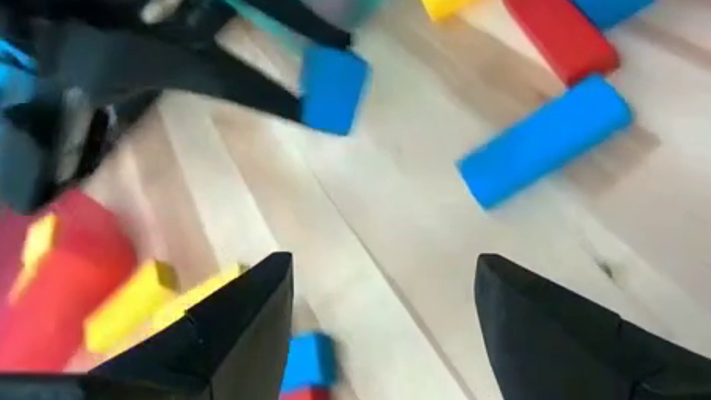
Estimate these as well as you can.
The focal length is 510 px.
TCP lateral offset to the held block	0.012 m left
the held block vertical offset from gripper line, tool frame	0.031 m up
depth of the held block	0.157 m
